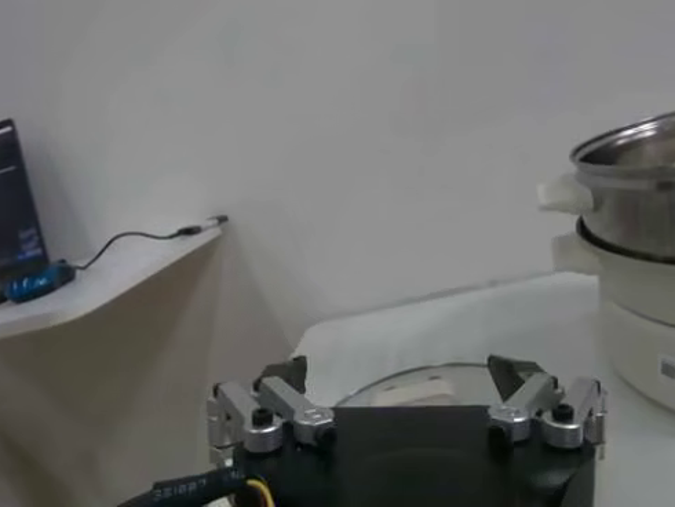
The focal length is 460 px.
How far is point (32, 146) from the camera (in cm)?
79.2
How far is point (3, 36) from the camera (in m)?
0.74
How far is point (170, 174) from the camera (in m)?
0.77
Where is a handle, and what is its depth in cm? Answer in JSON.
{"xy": [565, 196], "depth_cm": 40.7}
